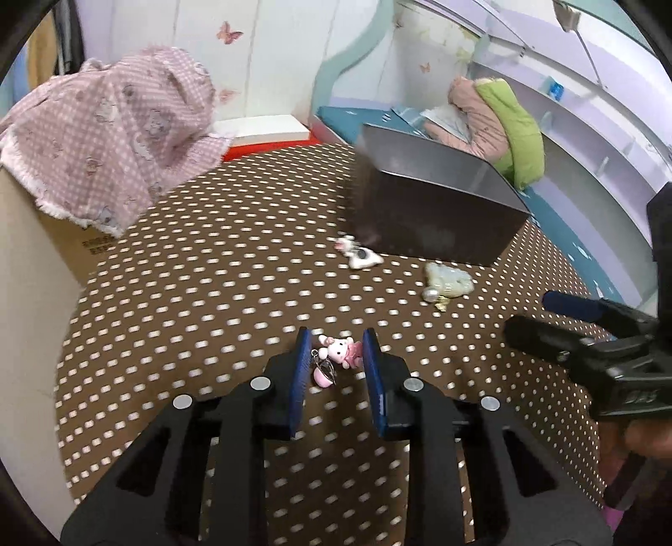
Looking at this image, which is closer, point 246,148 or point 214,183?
point 214,183

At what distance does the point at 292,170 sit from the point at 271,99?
4.063ft

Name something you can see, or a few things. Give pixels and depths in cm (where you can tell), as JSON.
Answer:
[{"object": "brown dotted tablecloth", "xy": [235, 294], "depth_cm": 15.0}, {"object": "small pink-and-white bunny charm", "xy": [341, 350], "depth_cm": 12.7}, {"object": "pink checked cloth", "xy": [109, 135]}]

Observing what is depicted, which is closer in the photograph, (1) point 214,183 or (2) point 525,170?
(1) point 214,183

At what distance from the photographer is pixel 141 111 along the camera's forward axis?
0.43m

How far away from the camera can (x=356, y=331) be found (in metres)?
0.15

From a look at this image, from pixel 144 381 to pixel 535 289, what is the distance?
1.085ft

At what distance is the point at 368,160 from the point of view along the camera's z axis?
0.540ft

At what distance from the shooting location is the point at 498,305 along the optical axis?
18.4 centimetres

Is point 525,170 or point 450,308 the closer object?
point 450,308

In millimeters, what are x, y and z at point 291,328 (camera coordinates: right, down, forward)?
(-25, 33, 143)

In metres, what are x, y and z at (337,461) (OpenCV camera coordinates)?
(0.000, 0.092, 0.100)

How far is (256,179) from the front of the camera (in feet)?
0.76

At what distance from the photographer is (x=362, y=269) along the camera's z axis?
182 millimetres

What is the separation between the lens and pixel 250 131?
1.02 metres

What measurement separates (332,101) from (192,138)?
836 millimetres

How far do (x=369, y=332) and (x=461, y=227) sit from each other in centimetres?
11.8

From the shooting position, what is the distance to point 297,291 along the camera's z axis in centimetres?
16.0
